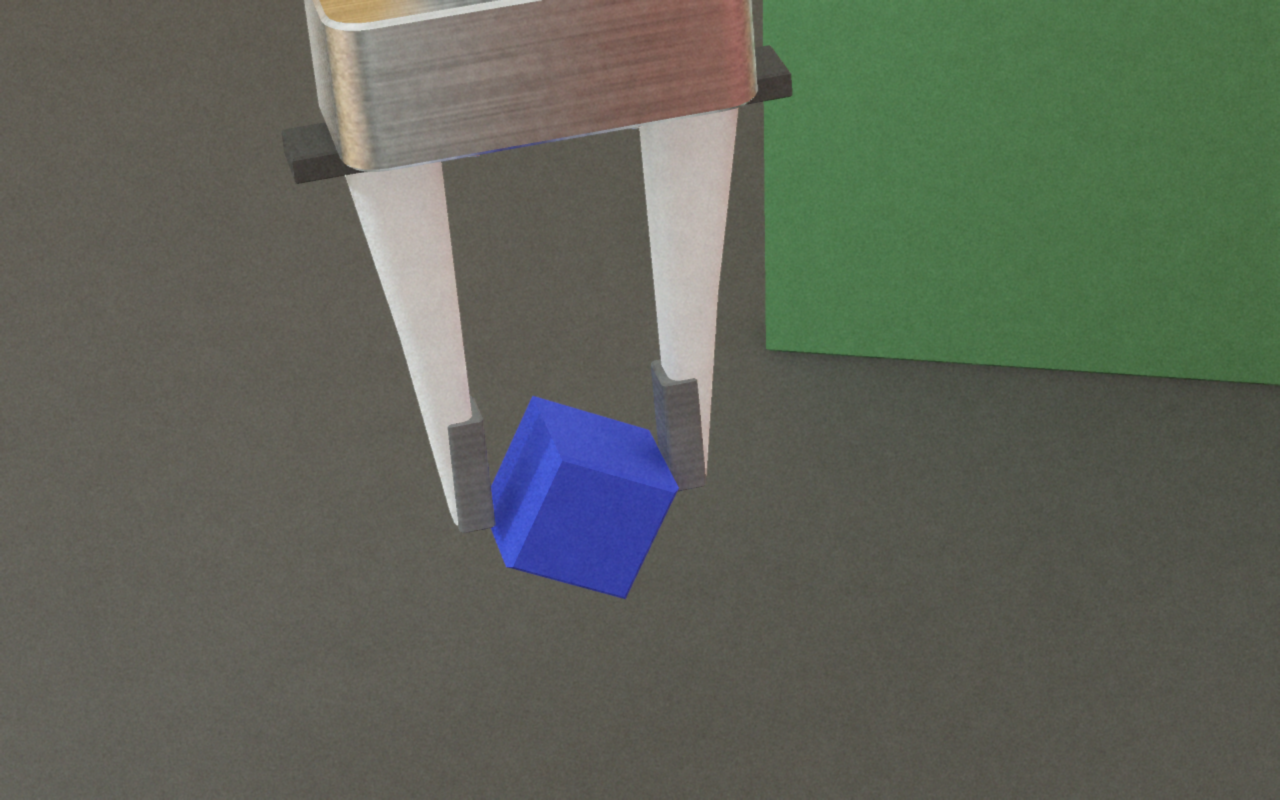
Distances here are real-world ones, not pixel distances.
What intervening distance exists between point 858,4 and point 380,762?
610 millimetres

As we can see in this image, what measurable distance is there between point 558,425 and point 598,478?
0.059 ft

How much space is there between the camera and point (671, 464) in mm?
754

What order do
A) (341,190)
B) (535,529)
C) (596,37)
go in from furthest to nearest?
(341,190)
(535,529)
(596,37)

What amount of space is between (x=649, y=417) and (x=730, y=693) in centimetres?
31.2

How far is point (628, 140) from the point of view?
2709 millimetres

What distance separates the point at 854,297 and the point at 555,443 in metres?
1.68

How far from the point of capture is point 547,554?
2.450 feet

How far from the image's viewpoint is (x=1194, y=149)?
7.536 ft

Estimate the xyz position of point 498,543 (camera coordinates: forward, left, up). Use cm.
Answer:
(75.5, 3.2, -3.2)

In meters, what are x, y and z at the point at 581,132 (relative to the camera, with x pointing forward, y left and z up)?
(0.692, 0.012, 0.055)

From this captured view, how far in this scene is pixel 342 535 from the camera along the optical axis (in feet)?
7.49

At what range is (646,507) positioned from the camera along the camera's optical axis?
747 millimetres

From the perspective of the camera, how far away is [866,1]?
2.27 metres

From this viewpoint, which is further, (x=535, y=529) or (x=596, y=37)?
(x=535, y=529)

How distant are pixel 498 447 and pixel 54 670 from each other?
0.36 m

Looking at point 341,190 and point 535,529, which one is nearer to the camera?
point 535,529

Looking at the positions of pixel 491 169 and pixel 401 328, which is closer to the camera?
pixel 401 328

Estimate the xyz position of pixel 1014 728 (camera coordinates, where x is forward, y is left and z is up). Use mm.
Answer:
(2097, -233, -204)

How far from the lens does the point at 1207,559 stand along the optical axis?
223.3 cm

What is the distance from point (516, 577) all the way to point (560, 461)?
4.944 feet

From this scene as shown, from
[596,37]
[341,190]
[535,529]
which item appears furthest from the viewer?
[341,190]

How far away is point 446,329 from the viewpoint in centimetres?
72.5
